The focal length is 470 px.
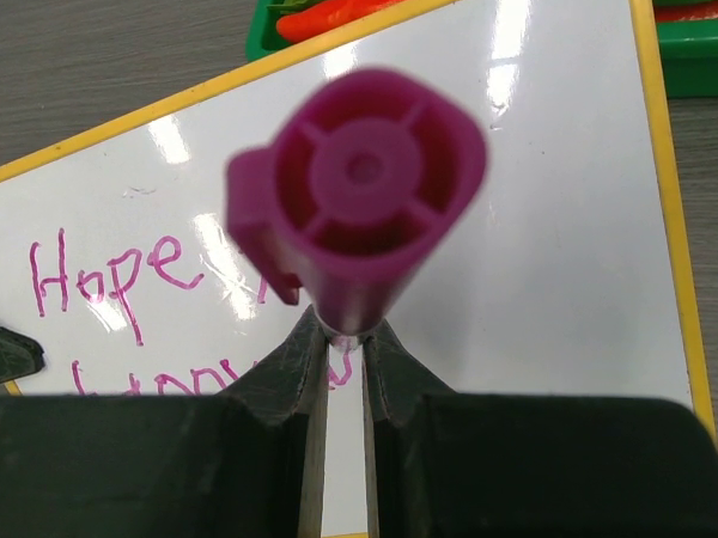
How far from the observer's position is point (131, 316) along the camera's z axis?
0.663ft

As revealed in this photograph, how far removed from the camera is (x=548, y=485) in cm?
3.1

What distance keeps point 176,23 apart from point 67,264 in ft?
0.931

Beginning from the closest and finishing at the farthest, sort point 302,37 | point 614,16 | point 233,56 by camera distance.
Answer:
point 614,16 → point 302,37 → point 233,56

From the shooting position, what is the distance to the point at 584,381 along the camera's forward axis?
0.573 ft

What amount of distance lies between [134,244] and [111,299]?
0.030 metres

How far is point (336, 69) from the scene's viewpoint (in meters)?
0.155

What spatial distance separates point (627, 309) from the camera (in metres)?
0.165

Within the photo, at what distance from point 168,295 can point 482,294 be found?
5.03 inches

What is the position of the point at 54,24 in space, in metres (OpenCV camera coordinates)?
(-0.295, -0.237, 0.444)

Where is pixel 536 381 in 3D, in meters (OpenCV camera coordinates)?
(0.067, 0.043, 0.178)

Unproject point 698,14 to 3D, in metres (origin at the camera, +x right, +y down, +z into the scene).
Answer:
(0.149, -0.112, 0.204)

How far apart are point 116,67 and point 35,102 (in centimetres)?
9.3

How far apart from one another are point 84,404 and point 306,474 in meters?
0.041

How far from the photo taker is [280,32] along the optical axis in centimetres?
26.0

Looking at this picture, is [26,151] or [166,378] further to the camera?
[26,151]

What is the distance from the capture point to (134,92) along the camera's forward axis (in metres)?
0.384

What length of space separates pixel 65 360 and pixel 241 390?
17.9cm

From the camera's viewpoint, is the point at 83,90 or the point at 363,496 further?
the point at 83,90

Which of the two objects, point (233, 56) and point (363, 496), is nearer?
point (363, 496)

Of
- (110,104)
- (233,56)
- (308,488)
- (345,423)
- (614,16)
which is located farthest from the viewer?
(110,104)

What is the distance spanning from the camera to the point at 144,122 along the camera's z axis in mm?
173

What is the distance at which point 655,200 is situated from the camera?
0.153 metres
